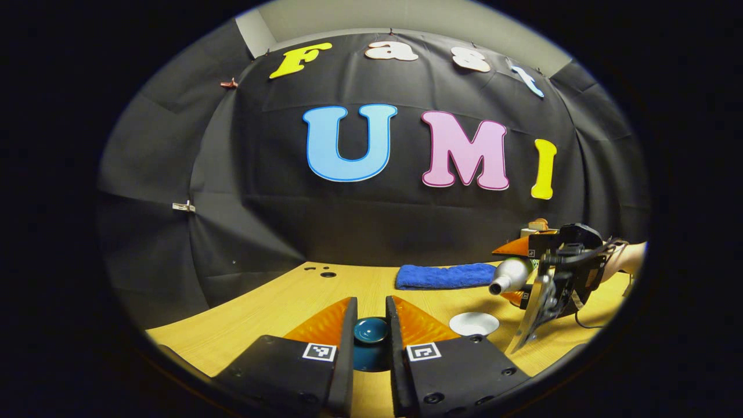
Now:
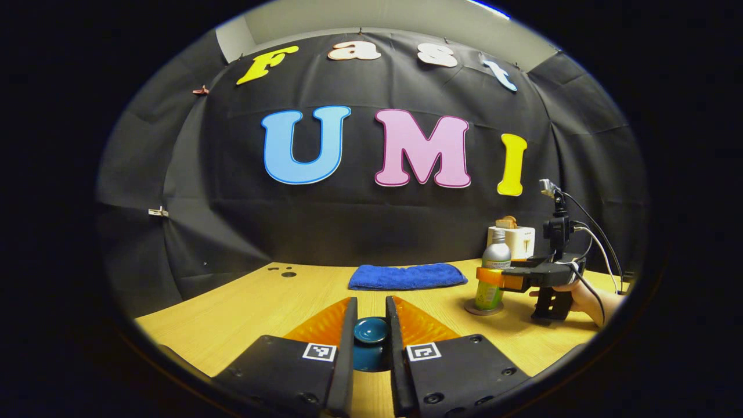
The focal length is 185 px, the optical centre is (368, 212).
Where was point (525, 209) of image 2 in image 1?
[553, 212]
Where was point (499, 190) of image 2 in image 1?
[533, 193]
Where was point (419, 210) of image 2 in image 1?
[463, 211]
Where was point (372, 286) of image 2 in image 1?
[421, 285]
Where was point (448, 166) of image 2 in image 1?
[490, 169]
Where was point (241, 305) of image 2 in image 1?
[284, 308]
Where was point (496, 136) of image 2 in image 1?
[530, 141]
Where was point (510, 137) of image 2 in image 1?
[542, 143]
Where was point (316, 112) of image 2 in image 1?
[361, 110]
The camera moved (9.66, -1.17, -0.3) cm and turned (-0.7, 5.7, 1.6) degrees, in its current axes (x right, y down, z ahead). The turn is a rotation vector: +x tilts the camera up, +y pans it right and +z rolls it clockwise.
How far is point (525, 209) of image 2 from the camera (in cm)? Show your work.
Same point in image 1: (553, 212)
Lens distortion: too large to triangulate
Depth ≈ 63.6 cm
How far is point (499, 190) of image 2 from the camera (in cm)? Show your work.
Same point in image 1: (533, 193)
Lens distortion: too large to triangulate
Depth ≈ 62.8 cm
